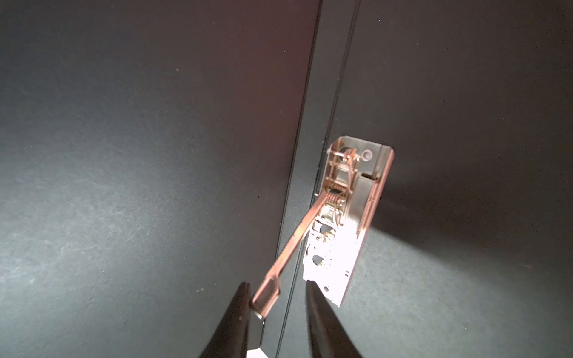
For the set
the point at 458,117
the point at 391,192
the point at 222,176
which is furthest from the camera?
the point at 222,176

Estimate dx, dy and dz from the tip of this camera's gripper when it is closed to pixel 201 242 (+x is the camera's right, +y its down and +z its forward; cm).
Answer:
(-4.7, -1.2, 3.3)

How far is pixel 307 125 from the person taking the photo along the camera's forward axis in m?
0.12

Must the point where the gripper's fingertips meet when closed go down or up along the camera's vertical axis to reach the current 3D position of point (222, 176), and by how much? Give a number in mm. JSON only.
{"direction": "up", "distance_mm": 52}

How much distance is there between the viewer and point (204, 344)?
0.16 metres

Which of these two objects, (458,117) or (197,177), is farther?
(197,177)

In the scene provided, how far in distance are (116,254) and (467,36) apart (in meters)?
0.18

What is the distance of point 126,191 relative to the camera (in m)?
0.10

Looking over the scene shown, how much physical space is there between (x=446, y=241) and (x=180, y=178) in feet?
0.44

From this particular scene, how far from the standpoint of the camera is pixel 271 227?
6.20 inches

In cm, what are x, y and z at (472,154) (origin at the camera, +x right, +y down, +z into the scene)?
(8.1, -0.9, 8.2)

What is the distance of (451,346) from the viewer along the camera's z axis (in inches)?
3.88

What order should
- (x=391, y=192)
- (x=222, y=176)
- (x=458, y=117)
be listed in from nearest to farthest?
(x=458, y=117) → (x=391, y=192) → (x=222, y=176)

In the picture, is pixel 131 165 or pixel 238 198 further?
pixel 238 198

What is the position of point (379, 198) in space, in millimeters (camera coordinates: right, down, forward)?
(54, 10, 106)

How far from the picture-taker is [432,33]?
83 mm

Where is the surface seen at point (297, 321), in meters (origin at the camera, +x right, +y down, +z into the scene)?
(0.016, 0.106, 0.160)

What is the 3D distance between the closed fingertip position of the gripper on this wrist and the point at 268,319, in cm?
11.2

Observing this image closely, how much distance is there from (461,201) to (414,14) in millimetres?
78

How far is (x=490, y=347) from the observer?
89 millimetres

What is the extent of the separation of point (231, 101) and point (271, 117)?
28 millimetres

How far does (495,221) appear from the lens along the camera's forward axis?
8.2cm

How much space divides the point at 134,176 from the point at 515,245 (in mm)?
167

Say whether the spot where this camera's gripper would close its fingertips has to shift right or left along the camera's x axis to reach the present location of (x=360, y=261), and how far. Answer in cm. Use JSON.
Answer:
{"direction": "right", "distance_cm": 5.1}

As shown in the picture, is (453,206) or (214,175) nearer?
(453,206)

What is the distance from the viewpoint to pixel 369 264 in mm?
116

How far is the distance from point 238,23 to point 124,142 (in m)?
0.08
